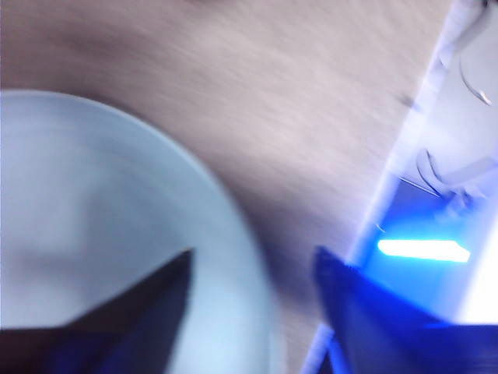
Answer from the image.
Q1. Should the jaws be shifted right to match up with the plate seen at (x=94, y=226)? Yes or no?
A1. no

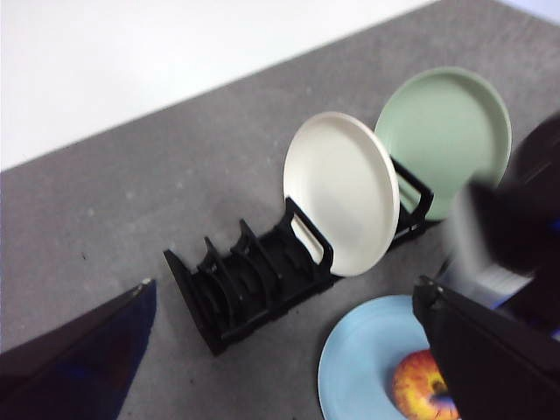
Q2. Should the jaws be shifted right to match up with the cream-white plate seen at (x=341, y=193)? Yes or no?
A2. yes

